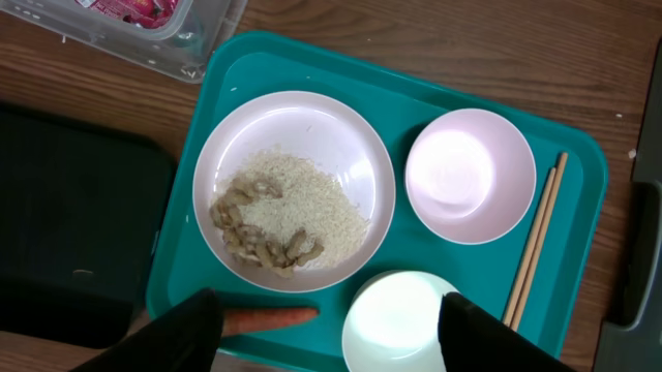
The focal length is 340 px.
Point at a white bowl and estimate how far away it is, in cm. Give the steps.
Pixel: (300, 122)
Opposite edges: (193, 191), (394, 191)
Span in the image = 394 − 193 = 201 px
Physical span ≈ 18.5 cm
Depth = focal length × physical span / span in the image = 340 × 18.5 / 201 = 31.3 cm
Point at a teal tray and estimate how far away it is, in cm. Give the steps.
Pixel: (263, 63)
Opposite edges: (178, 172), (577, 288)
Span in the image = √((577 − 178)² + (288 − 172)²) = 416 px
Physical span ≈ 40.9 cm
Depth = focal length × physical span / span in the image = 340 × 40.9 / 416 = 33.4 cm
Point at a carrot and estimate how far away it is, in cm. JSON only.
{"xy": [244, 320], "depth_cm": 30.6}
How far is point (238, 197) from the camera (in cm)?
31.1
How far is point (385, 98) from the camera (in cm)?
33.3
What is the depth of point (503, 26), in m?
0.34
